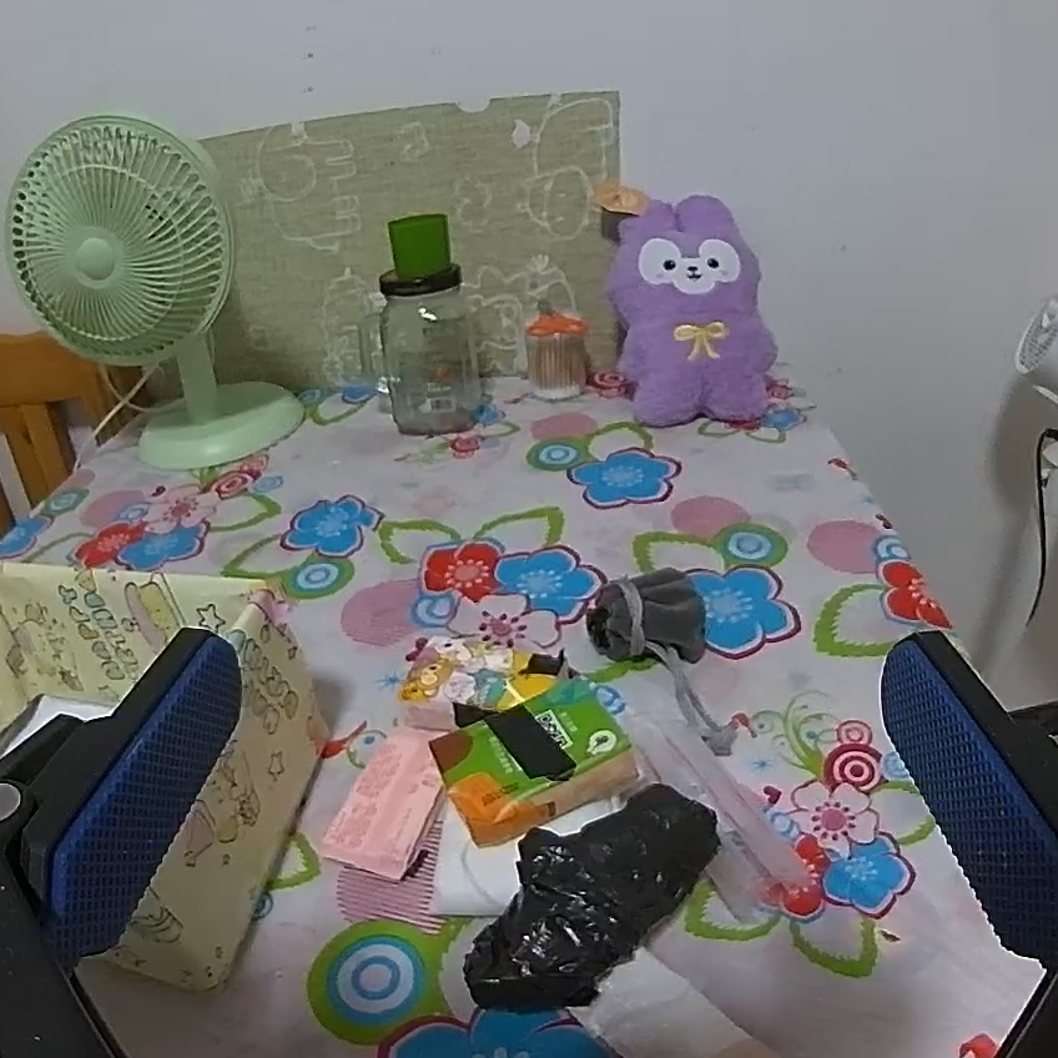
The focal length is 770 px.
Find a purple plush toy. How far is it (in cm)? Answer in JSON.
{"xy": [681, 280], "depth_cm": 65.7}
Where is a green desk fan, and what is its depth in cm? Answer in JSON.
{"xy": [120, 235], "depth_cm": 51.8}
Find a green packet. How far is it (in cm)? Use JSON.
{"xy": [543, 759], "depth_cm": 27.8}
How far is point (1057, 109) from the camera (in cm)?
67.3
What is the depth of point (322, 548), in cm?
51.4
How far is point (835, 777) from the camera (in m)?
0.301
